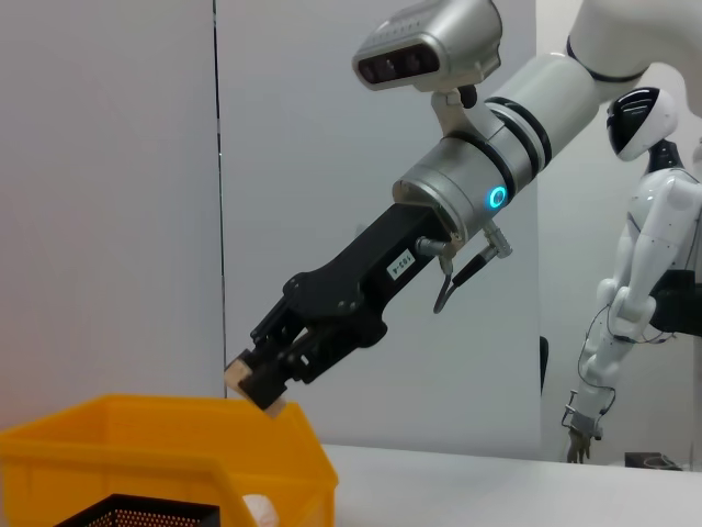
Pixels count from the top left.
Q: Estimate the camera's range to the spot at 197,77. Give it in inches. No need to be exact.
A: 33 inches.
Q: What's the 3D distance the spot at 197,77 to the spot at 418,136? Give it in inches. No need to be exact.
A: 11 inches.
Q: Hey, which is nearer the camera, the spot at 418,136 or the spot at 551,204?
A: The spot at 418,136.
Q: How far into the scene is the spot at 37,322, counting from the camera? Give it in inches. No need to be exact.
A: 23 inches.
